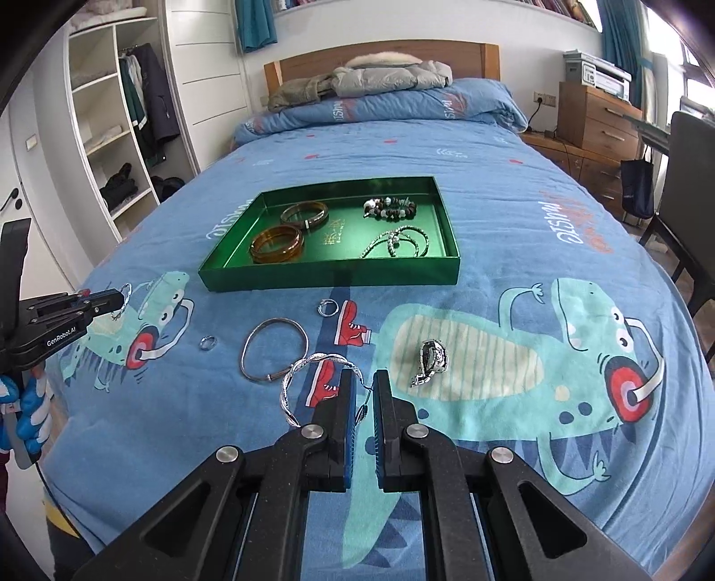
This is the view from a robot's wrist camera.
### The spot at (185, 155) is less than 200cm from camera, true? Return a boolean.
True

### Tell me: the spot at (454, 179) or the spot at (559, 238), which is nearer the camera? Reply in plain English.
It looks like the spot at (559, 238) is nearer.

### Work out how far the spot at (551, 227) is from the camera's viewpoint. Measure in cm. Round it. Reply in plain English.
Close to 33cm.

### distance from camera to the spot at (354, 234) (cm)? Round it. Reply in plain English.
The depth is 36cm.

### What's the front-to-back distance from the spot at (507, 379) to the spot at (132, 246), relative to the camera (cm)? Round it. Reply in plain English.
Something like 32cm.

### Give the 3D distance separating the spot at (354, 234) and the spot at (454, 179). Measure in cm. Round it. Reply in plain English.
approx 28cm

